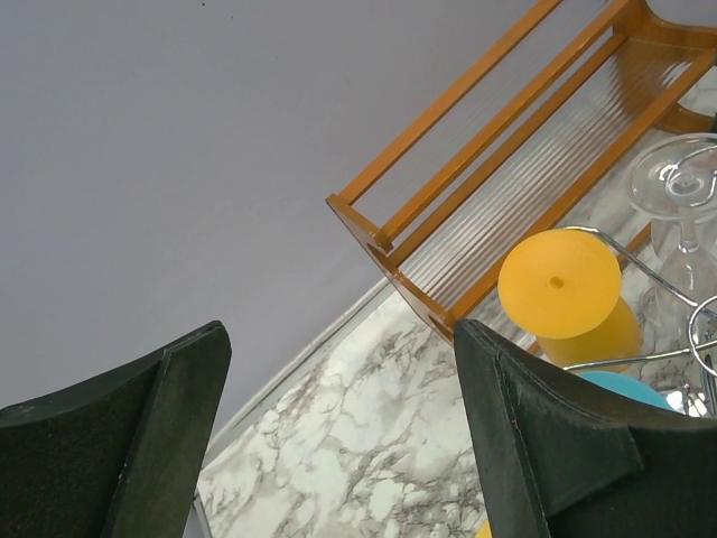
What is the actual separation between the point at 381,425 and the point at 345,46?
520mm

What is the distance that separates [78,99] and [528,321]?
1.509ft

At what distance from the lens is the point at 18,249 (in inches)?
18.45

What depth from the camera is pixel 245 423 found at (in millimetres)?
770

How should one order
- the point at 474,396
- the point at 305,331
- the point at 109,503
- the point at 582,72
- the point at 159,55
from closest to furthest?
the point at 109,503
the point at 474,396
the point at 159,55
the point at 582,72
the point at 305,331

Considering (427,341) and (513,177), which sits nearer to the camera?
(427,341)

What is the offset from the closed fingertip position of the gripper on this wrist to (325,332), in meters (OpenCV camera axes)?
(-0.059, 0.084, 0.639)

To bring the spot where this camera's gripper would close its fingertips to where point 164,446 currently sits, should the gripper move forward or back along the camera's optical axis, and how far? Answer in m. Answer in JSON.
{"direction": "back", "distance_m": 0.050}

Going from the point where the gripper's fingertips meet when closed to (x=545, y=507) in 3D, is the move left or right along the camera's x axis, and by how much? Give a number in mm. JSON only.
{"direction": "right", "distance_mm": 41}

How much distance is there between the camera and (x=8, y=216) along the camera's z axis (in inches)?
17.67

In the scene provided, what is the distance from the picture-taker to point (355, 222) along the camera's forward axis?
0.44 m

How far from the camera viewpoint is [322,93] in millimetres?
556

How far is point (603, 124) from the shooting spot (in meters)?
0.74

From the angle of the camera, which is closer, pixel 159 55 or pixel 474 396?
pixel 474 396

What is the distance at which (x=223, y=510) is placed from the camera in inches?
27.49

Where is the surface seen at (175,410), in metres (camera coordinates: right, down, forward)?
(-0.045, 0.033, 0.105)

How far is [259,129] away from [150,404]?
1.633 ft

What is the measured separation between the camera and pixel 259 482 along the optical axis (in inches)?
27.36

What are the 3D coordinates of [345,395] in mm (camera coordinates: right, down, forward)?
(-27, 193, 707)

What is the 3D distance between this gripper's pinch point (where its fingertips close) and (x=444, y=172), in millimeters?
331

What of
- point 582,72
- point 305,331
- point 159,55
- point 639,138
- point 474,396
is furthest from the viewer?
point 305,331

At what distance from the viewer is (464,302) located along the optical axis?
0.51 meters

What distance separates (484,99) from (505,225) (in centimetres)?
21.0

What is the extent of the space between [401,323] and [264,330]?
225 millimetres

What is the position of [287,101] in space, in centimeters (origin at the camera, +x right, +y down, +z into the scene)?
(-9.3, -21.3, 53.9)

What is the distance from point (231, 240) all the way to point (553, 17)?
1.749 ft

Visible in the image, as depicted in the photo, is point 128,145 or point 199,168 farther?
point 199,168
